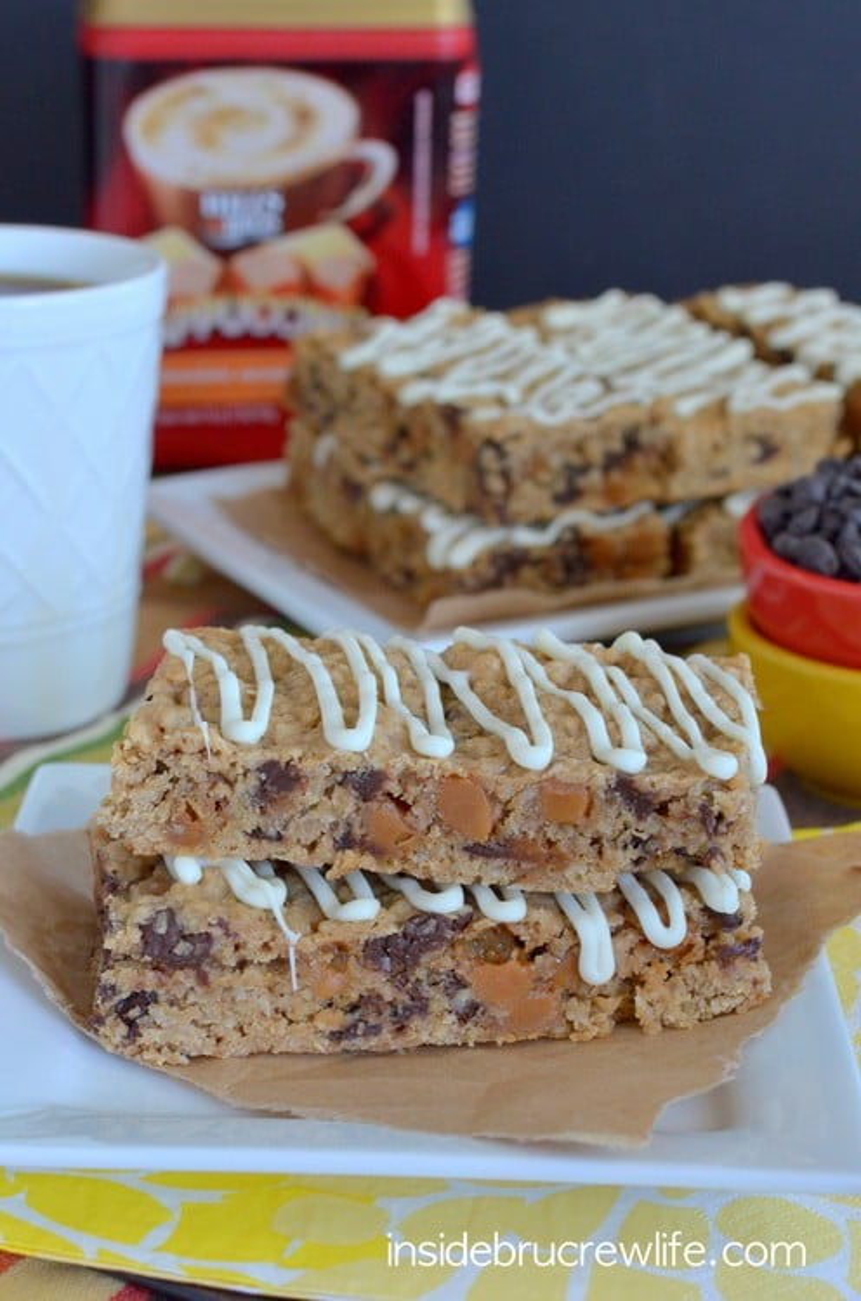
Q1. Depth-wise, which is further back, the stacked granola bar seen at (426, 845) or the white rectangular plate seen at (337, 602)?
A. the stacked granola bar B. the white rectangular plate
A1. B

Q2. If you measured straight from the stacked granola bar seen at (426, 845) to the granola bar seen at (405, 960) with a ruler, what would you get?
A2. 1.9 centimeters.

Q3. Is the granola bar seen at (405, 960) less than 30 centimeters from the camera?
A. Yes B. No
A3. B

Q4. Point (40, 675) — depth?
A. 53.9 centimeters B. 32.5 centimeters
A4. A

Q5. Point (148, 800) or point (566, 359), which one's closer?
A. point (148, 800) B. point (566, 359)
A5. A

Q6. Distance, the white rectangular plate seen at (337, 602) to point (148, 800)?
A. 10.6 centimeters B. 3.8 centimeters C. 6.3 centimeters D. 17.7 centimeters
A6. D

